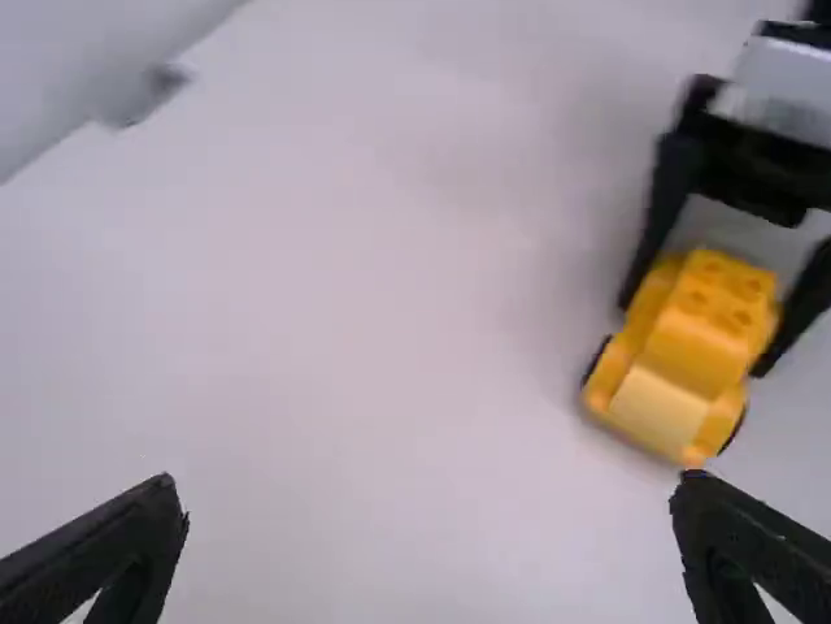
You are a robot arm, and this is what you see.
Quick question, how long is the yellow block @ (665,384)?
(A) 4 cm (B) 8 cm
B
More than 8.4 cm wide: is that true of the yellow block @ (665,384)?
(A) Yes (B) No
B
